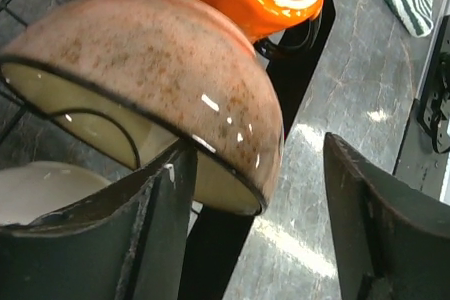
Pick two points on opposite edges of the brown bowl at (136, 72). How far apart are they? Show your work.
True span ≈ 10.1 cm
Edges: (38, 21), (282, 143)
Apparent span = √((282 − 38)² + (143 − 21)²) = 273 px
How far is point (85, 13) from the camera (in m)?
0.135
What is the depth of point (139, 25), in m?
0.132
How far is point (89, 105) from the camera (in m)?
0.209
